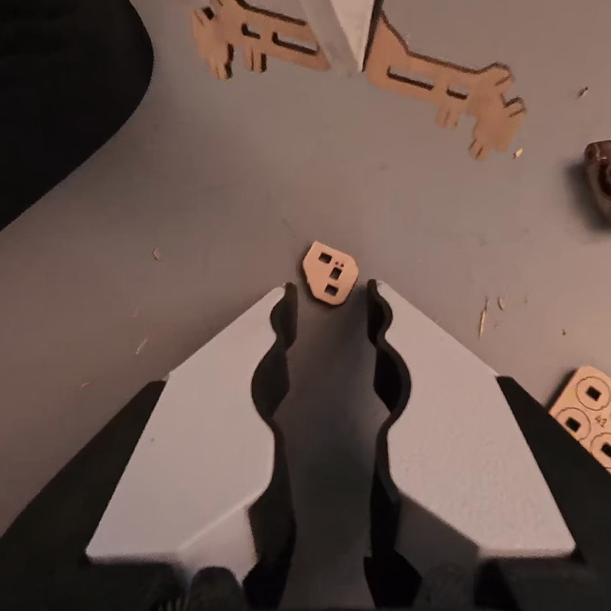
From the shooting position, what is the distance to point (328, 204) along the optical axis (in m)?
0.17

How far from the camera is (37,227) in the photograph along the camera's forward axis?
0.17m

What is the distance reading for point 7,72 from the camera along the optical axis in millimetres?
174

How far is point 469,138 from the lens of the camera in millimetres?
172

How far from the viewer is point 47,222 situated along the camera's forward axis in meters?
0.17

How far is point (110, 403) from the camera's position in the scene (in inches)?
5.96

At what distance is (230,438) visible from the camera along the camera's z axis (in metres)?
0.08
